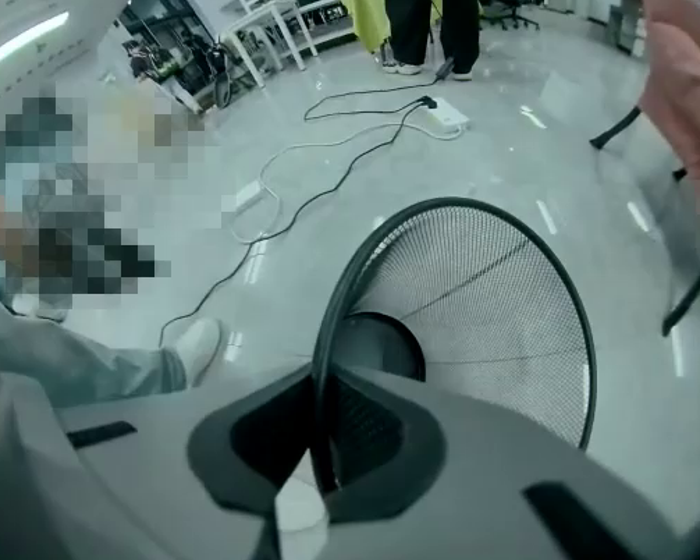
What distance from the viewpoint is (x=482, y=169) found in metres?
0.48

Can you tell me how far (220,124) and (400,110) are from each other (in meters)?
1.67

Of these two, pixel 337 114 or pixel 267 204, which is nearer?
pixel 267 204

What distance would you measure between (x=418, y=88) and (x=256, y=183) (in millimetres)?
857

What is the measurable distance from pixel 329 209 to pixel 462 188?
35.7cm

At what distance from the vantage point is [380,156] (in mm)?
599

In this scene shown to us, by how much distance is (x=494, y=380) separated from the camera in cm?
31.5

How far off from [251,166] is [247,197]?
0.27m

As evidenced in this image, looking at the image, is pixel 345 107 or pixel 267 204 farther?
pixel 345 107

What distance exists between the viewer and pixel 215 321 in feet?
1.60

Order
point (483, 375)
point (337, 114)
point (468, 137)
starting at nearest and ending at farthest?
point (483, 375) < point (468, 137) < point (337, 114)

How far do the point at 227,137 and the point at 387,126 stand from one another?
1.17 metres

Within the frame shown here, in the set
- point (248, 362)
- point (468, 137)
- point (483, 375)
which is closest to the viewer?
point (483, 375)

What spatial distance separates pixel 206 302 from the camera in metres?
0.55

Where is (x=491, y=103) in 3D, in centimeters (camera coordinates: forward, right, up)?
(58.6, 57.2, 65.9)

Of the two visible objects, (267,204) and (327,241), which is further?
(267,204)

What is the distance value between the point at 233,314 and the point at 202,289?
177 mm

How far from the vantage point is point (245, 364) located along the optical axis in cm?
44.0

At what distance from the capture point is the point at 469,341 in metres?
0.35

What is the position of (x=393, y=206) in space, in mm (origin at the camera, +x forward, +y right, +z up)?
(509, 111, 182)

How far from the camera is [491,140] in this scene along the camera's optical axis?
0.52 metres

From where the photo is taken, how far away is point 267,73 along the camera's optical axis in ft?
6.01

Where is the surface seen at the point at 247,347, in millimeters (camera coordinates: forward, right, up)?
(456, -241, -165)
